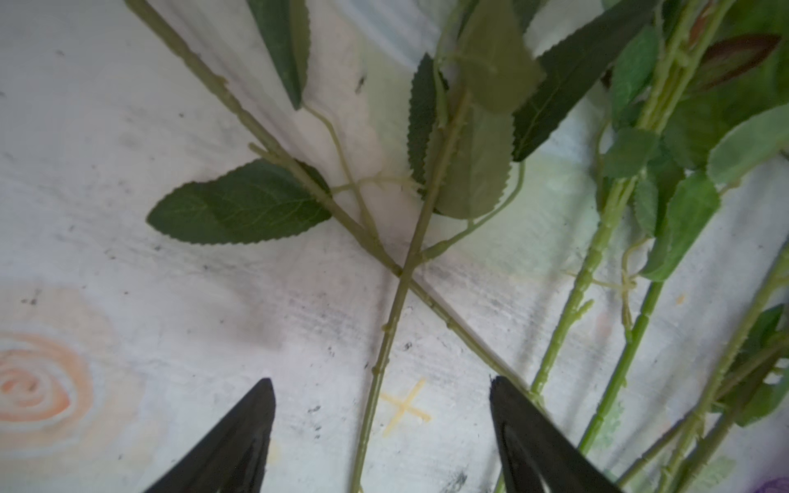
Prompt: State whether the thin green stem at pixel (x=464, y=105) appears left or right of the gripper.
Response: right

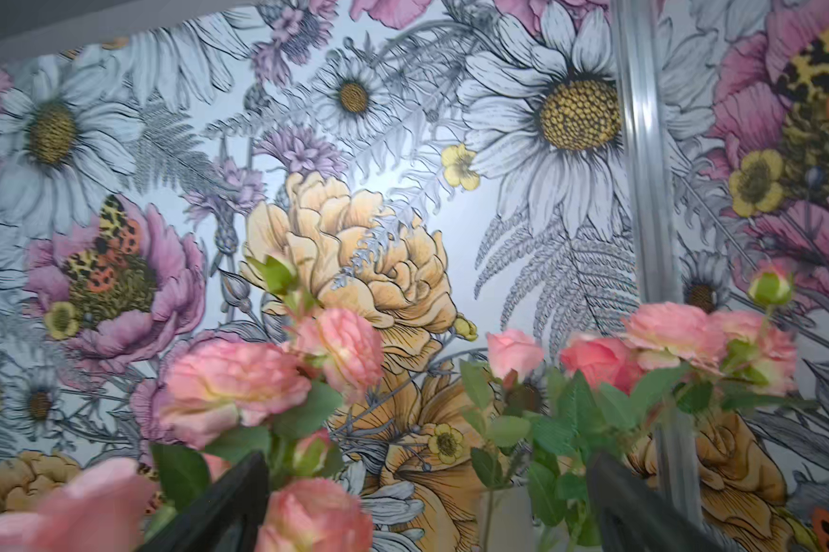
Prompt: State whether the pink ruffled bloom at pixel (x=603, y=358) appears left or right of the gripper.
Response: right

